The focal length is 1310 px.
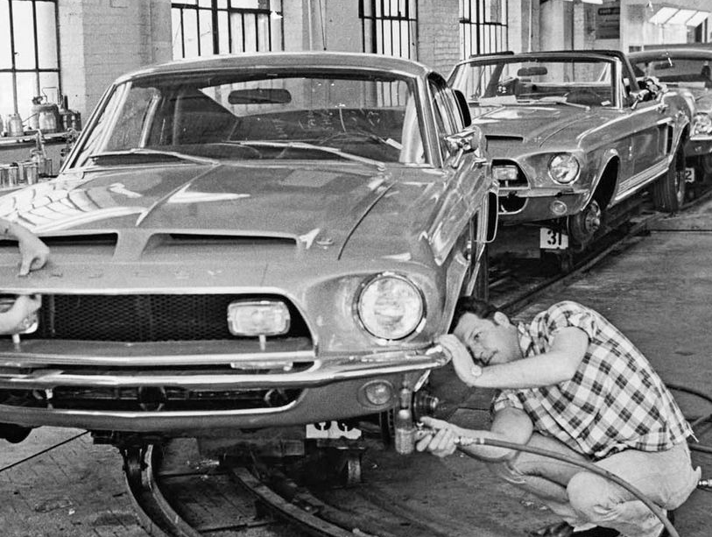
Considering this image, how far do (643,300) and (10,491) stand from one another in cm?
516

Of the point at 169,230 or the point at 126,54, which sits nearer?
the point at 169,230

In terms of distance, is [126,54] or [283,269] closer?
[283,269]

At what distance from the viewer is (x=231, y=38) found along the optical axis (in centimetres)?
1505

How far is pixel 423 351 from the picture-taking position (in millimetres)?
4154

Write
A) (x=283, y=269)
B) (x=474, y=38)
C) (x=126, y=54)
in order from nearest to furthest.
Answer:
(x=283, y=269) → (x=126, y=54) → (x=474, y=38)

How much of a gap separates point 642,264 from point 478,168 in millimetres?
4869

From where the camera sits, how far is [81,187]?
16.6 ft

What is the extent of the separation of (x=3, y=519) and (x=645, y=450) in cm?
244

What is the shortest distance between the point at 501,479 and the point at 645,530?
1084 millimetres

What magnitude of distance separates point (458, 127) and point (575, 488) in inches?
104

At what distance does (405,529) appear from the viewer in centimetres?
472

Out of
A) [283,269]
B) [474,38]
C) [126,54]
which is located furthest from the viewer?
[474,38]

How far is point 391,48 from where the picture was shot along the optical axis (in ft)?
64.3

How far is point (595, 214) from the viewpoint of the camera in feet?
32.6

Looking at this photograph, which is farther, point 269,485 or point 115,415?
point 269,485

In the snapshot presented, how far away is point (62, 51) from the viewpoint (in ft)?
37.3

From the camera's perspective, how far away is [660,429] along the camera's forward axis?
4.23 meters

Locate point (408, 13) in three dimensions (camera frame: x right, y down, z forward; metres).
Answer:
(0.80, -3.88, 20.10)

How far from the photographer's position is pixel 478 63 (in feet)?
38.0

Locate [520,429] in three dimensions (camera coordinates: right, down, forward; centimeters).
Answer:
(53, 52, 429)

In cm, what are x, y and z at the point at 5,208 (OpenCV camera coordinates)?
(-130, -22, 485)

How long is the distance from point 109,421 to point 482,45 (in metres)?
20.4
